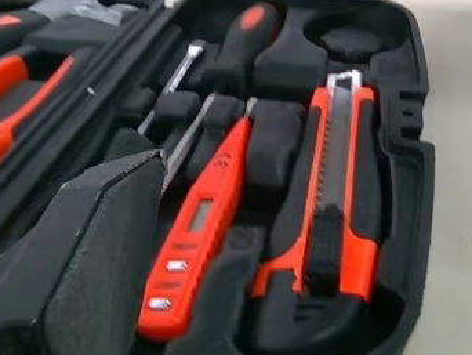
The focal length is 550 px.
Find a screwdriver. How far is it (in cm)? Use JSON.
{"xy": [202, 223], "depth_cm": 18.9}
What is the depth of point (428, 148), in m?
0.207
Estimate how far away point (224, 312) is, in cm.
15.9
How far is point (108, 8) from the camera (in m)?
0.327
